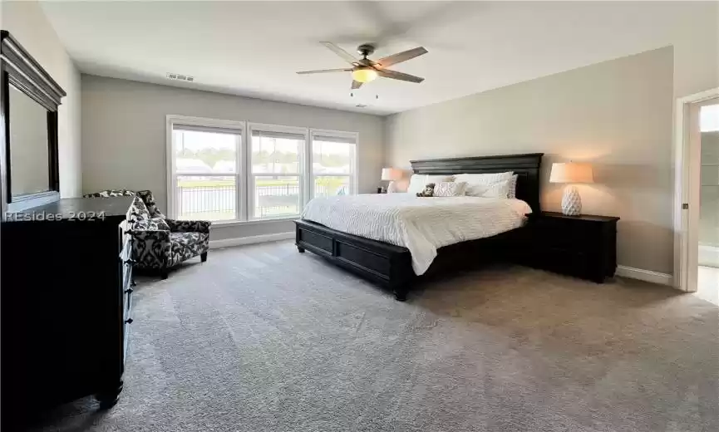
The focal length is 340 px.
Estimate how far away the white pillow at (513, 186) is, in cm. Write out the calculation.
Endpoints: (514, 173), (511, 198)
Actual size ≈ 34.7 cm
Size in the image = √((514 − 511)² + (198 − 173)²) = 25 px
Distance = focal length × actual size ÷ size in the image = 340 × 34.7 ÷ 25 = 471.9 cm
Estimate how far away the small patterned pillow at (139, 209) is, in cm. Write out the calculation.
Endpoints: (138, 196), (138, 220)
Actual size ≈ 29.5 cm
Size in the image = 220 − 196 = 24 px
Distance = focal length × actual size ÷ size in the image = 340 × 29.5 ÷ 24 = 417.9 cm
